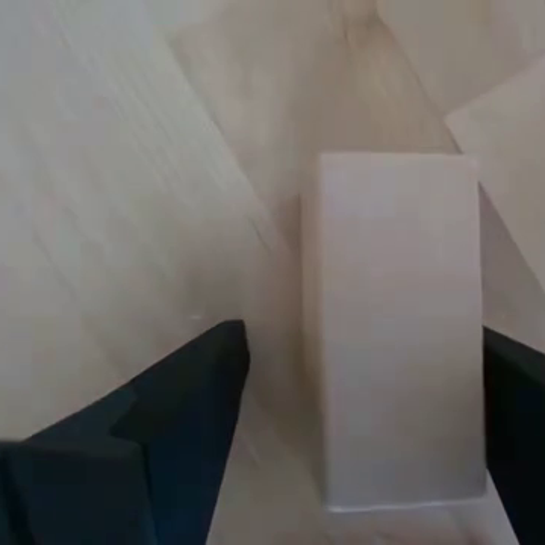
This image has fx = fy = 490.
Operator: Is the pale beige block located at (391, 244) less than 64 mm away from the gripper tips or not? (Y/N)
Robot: Y
